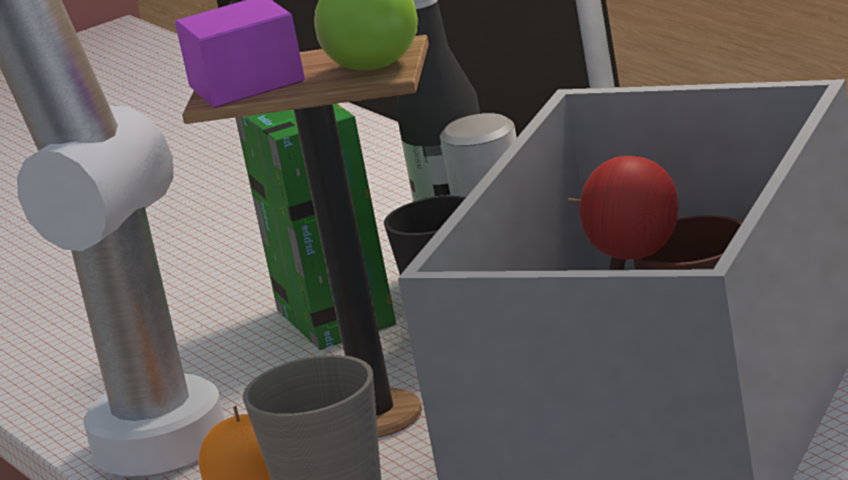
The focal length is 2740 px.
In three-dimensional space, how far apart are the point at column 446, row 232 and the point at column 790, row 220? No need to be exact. 0.2 meters
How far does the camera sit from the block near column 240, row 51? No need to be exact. 1.7 meters
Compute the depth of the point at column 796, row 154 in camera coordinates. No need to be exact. 1.7 meters
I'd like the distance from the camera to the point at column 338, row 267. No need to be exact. 1.8 meters
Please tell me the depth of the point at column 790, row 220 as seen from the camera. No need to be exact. 1.7 meters
